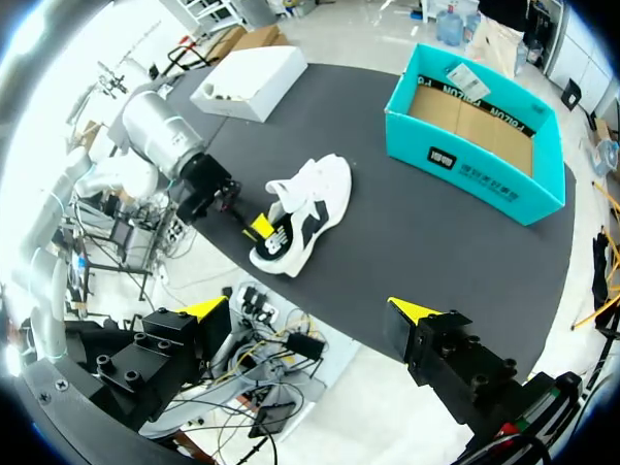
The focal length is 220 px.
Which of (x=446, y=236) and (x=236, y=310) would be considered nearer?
(x=446, y=236)

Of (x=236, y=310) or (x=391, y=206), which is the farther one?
(x=236, y=310)

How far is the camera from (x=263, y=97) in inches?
21.79

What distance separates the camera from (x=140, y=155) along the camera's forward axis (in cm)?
31.2

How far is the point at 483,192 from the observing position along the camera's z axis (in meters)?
0.35

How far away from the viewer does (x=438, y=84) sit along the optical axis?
419mm

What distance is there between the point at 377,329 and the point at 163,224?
6.542ft

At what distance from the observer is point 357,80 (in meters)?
0.54

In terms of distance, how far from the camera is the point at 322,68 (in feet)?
1.96

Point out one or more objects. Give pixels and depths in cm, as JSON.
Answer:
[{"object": "shoe", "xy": [307, 203], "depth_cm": 40.4}]

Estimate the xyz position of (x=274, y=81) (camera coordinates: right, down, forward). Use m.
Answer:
(-0.108, -0.461, 0.550)

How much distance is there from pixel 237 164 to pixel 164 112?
329mm

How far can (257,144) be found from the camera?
600 mm

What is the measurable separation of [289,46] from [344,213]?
61.3cm

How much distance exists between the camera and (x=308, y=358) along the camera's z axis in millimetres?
1033

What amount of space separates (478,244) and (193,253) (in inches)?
70.32

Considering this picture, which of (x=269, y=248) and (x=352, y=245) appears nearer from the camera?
(x=269, y=248)

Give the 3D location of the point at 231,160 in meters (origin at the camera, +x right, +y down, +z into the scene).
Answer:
(-0.243, -0.222, 0.621)
